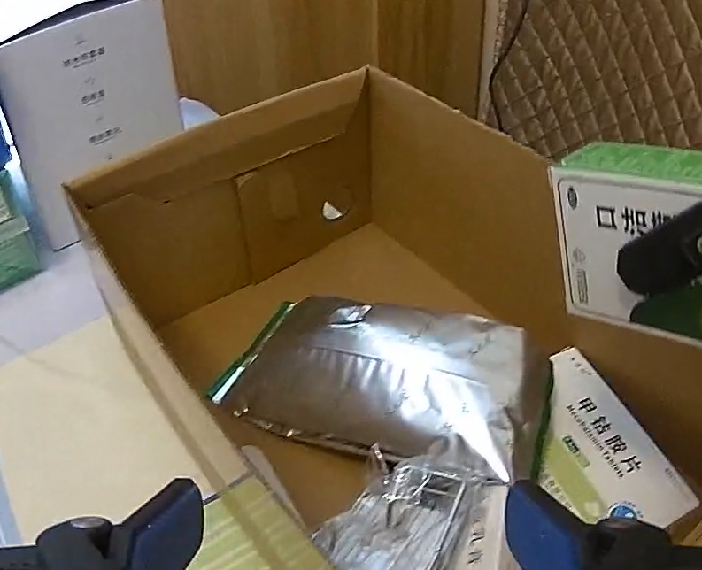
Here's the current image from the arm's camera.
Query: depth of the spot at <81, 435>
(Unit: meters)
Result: approximately 0.382 m
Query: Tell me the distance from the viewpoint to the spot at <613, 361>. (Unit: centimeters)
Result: approximately 34.7 cm
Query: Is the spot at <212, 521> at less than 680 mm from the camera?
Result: yep
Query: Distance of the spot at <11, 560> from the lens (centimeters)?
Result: approximately 8.1 cm
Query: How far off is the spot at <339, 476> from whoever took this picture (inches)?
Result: approximately 13.7 in
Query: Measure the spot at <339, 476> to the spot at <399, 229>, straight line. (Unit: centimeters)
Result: approximately 20.6 cm
